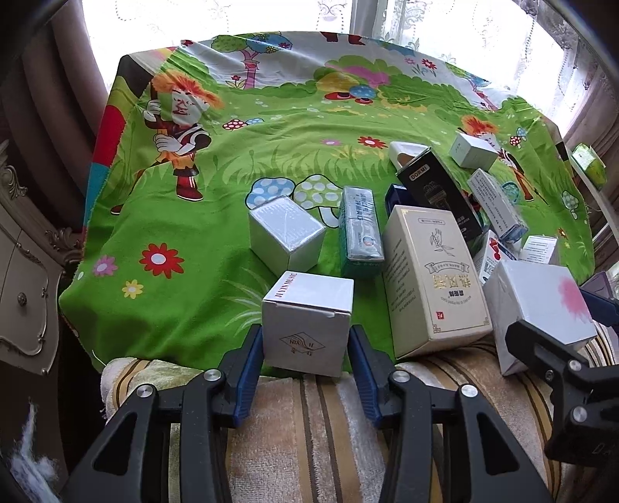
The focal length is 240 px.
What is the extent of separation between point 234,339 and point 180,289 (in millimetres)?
54

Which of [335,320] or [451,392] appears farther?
[335,320]

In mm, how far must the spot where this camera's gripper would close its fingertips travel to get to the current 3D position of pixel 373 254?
68

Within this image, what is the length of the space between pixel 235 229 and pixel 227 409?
0.152m

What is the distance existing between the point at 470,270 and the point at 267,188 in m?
0.190

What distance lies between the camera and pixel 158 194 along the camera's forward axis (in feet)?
0.595

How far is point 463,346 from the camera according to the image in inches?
4.95

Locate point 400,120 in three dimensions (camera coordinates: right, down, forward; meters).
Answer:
(0.168, -0.259, 0.340)

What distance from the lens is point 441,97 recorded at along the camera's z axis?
0.382 metres

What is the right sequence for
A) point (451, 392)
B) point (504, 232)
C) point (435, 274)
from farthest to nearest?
point (504, 232)
point (435, 274)
point (451, 392)

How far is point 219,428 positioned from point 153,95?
349mm

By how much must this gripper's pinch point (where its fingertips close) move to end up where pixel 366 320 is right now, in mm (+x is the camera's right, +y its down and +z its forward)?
(44, 3, 34)

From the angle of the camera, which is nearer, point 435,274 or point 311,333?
point 311,333

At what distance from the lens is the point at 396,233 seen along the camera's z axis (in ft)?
0.506

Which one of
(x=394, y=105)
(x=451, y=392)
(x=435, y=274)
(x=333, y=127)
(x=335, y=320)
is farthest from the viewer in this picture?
(x=394, y=105)

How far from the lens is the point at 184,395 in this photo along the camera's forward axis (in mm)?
62

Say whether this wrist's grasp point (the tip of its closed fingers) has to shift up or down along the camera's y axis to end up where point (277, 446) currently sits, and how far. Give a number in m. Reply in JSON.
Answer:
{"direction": "down", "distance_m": 0.037}

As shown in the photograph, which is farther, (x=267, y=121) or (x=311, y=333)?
(x=267, y=121)

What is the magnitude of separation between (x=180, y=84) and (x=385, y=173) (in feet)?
1.021

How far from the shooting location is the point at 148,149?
0.217 metres

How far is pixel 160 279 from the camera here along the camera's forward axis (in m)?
0.149

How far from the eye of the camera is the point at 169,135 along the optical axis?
0.238 meters

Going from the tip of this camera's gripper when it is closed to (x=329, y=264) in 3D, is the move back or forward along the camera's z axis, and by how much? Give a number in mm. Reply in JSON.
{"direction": "forward", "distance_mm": 54}

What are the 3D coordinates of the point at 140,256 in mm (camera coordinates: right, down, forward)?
(-126, -8, 151)

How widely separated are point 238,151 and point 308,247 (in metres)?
0.184

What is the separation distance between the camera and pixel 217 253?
17.4 centimetres

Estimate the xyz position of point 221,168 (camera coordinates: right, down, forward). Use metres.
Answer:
(-0.093, -0.109, 0.235)
